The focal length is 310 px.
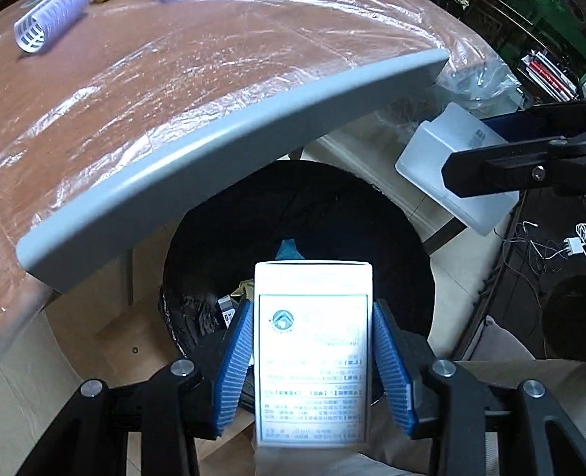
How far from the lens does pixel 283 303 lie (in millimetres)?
113

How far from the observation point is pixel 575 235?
104.9 cm

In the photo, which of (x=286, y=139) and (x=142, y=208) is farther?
(x=286, y=139)

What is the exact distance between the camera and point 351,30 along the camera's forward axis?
0.692 ft

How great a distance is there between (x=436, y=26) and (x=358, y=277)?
322 millimetres

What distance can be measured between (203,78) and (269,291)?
4.89 inches

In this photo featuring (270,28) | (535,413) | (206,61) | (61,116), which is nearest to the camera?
(535,413)

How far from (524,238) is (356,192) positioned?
3.491 feet

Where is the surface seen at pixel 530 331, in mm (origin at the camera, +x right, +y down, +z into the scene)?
(791, 318, 796)

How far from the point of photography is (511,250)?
931mm

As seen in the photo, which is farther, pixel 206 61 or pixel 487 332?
pixel 487 332

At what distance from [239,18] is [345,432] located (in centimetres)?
26.3

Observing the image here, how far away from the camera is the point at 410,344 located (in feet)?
0.281

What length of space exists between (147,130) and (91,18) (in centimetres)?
17.6

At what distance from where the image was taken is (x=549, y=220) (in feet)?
3.494

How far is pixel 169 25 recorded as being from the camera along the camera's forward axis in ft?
0.583

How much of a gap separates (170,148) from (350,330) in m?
0.095

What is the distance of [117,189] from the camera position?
99mm

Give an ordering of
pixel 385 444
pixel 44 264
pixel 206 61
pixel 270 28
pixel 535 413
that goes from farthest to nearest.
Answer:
1. pixel 385 444
2. pixel 270 28
3. pixel 206 61
4. pixel 44 264
5. pixel 535 413

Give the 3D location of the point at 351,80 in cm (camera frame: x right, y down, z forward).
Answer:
(3.0, -8.3, 14.9)

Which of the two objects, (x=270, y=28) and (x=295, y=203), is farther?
(x=295, y=203)

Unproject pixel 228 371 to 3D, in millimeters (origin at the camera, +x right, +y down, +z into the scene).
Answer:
(-18, 36, 79)

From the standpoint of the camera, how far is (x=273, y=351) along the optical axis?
0.356ft
